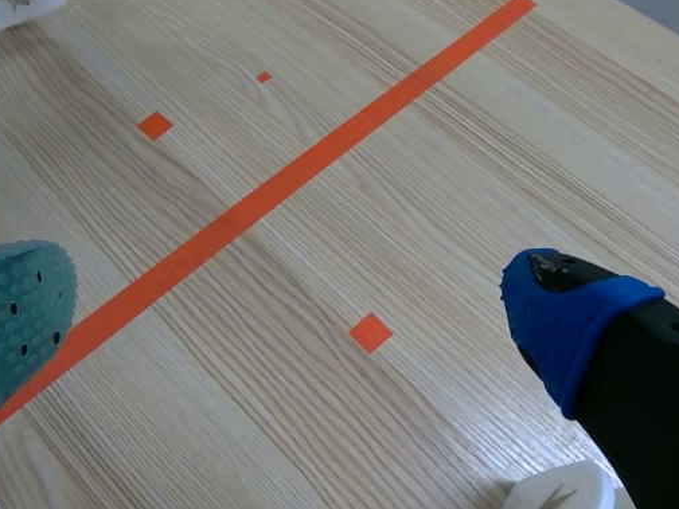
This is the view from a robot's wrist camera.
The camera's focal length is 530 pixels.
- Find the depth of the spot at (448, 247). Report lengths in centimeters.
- about 35.8 cm
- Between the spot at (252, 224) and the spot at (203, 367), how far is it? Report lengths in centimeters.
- about 10.0 cm
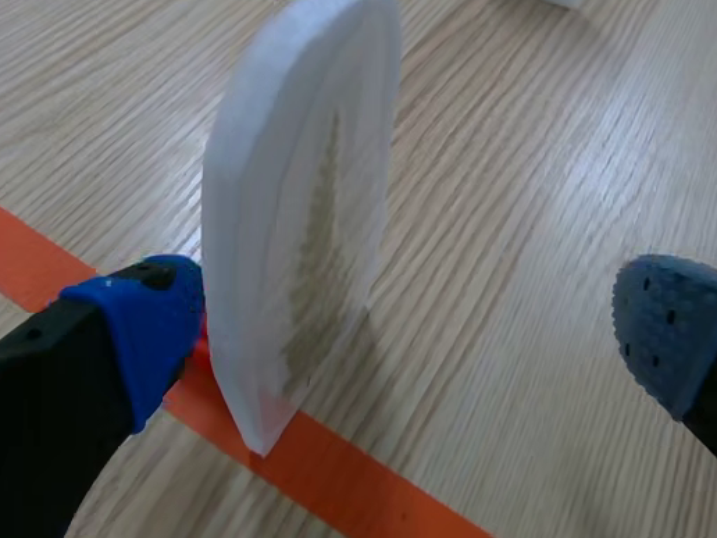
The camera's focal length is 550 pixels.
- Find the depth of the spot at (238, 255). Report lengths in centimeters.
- about 7.9 cm
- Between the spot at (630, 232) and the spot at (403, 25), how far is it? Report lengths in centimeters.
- about 13.1 cm
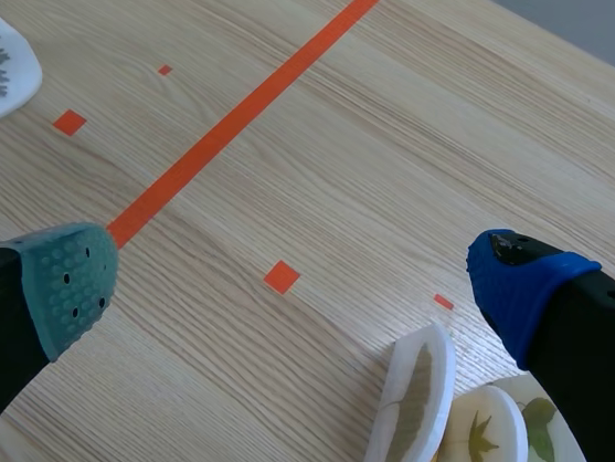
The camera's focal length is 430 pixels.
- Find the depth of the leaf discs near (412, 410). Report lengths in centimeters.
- about 23.0 cm
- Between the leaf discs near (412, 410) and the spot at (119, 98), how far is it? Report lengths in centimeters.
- about 33.7 cm
